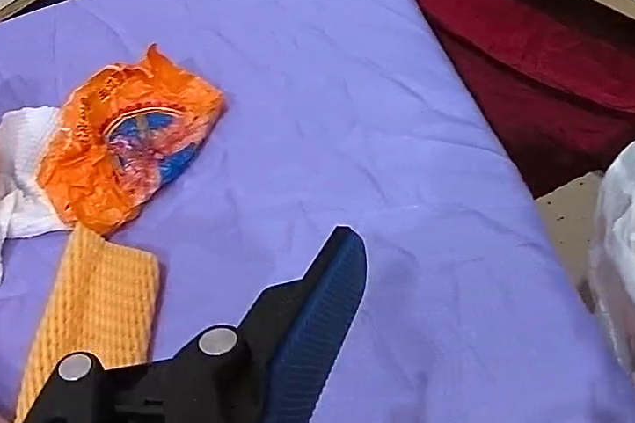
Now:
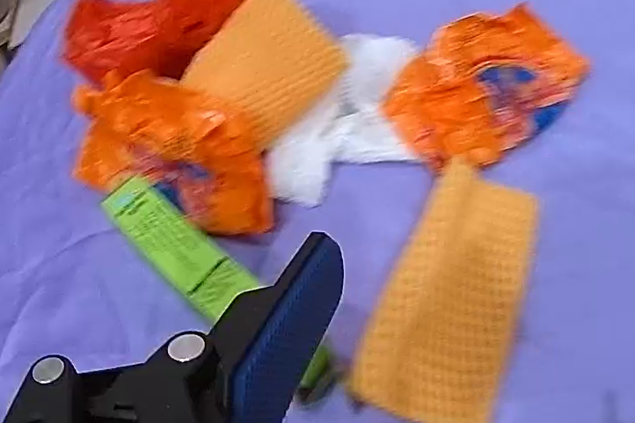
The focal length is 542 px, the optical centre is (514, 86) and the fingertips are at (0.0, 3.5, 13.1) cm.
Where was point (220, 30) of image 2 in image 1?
out of view
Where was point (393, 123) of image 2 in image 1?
[47, 194]
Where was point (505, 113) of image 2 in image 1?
[131, 169]
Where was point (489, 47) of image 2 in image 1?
[124, 98]
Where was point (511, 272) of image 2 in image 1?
[130, 339]
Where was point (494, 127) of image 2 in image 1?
[121, 185]
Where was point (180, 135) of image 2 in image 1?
out of view
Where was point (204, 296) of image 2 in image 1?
out of view
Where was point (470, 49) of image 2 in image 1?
[103, 106]
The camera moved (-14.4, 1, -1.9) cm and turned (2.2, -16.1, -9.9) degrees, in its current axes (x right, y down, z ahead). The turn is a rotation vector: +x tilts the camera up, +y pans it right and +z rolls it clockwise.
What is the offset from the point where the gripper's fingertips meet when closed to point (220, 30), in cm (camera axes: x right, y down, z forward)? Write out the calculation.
Match in image 1: out of view, so can't triangulate
Depth ≈ 27.2 cm
Right of the camera ≈ -16.6 cm
Down from the camera ≈ -3.1 cm
From the fingertips = (right, down, depth) − fingertips = (-16.6, -3.1, 27.2) − (0.0, 3.5, 13.1) = (-16.6, -6.6, 14.1) cm
Would the fingertips close on that exact spot? no
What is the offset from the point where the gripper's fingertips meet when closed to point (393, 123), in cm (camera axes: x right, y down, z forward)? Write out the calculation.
Match in image 1: (47, 194)
Lens distortion: too large to triangulate
Depth ≈ 32.1 cm
Right of the camera ≈ -7.3 cm
Down from the camera ≈ 2.3 cm
From the fingertips = (right, down, depth) − fingertips = (-7.3, 2.3, 32.1) − (0.0, 3.5, 13.1) = (-7.3, -1.2, 19.0) cm
Would the fingertips close on that exact spot? no
